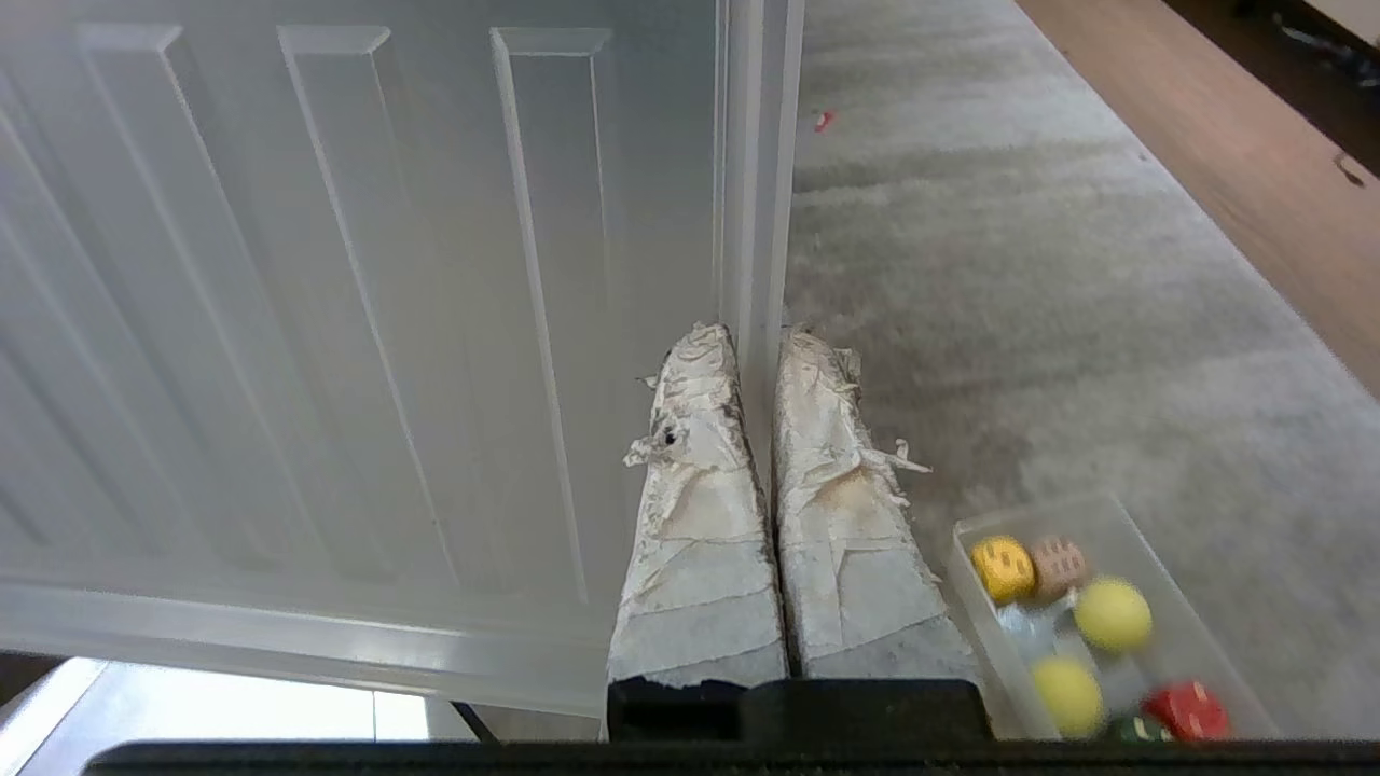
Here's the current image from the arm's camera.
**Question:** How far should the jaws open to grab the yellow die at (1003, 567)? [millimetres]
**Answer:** 53 millimetres

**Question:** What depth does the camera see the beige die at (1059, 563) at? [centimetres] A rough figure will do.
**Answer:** The camera is 67 centimetres from the beige die at (1059, 563).

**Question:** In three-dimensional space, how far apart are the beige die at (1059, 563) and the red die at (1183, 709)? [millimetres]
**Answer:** Approximately 148 millimetres.

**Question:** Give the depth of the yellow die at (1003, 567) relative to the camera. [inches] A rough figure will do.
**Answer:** About 26 inches from the camera.

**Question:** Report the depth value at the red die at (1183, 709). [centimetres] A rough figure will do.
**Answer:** Estimated at 59 centimetres.

